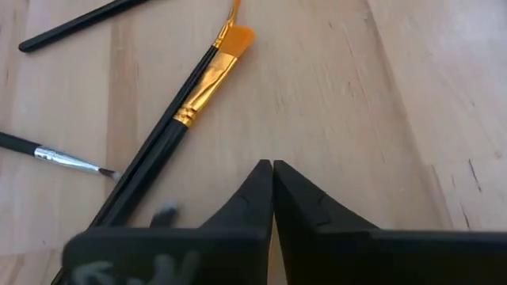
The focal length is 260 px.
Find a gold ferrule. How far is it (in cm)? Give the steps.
Location: (220, 66)
Edges: (181, 122), (228, 54)
Size in pixels = √((228 − 181)² + (122 − 54)²) = 83 px
True size ≈ 3.7 cm
Distance from the camera = focal length × true size ÷ size in pixels = 260 × 3.7 ÷ 83 = 11.6 cm
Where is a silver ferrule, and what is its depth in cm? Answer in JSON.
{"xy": [44, 153], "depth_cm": 11.4}
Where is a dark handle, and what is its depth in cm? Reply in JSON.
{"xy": [13, 142], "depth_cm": 11.6}
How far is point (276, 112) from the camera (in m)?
0.110
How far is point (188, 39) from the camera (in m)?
0.127
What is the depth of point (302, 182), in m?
0.083
